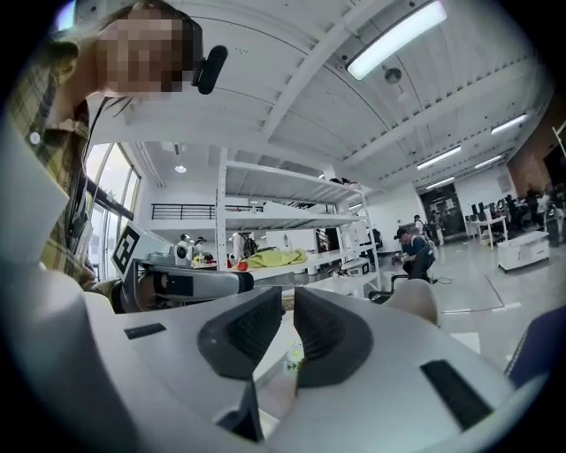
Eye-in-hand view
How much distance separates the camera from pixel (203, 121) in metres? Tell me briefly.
Measured from the camera, pixel (203, 121) is 1.48 m away.

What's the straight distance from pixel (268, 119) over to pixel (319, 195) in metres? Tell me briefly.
The distance separating pixel (268, 119) and pixel (319, 195) is roughly 1.46 m.

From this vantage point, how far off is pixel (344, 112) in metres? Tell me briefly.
In camera coordinates, pixel (344, 112) has a depth of 1.71 m.

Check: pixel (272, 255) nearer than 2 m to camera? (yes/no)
yes

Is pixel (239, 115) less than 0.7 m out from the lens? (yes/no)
no

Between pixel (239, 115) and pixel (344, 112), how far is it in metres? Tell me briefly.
Taking depth into account, pixel (344, 112) and pixel (239, 115) are 1.67 m apart.

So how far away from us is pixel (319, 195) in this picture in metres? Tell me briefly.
Looking through the camera, pixel (319, 195) is about 2.09 m away.

